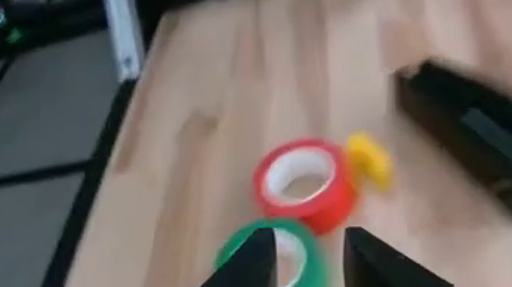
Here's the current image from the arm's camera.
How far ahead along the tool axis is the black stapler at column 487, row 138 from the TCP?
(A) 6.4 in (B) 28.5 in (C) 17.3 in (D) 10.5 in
A
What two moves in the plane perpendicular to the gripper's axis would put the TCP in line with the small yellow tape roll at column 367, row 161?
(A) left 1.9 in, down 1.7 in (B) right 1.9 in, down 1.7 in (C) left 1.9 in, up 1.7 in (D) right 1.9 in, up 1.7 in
B
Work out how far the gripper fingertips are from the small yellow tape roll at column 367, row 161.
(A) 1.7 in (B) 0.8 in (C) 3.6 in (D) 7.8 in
D
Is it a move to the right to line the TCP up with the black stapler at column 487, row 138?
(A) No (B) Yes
B
